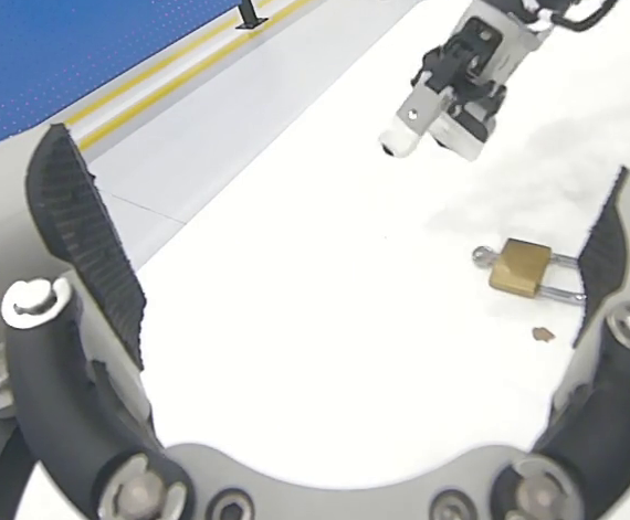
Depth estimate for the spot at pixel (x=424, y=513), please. roughly 65 mm
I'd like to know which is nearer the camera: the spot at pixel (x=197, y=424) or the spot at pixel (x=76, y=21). the spot at pixel (x=197, y=424)
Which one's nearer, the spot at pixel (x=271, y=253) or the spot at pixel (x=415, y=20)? the spot at pixel (x=271, y=253)
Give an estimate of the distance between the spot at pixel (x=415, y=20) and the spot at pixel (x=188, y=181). roughly 1198 mm
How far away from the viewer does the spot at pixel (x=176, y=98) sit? roughly 2263 mm
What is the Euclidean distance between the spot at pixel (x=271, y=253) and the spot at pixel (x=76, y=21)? roughly 2041 mm
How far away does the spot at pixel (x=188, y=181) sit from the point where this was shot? roughly 1791 mm
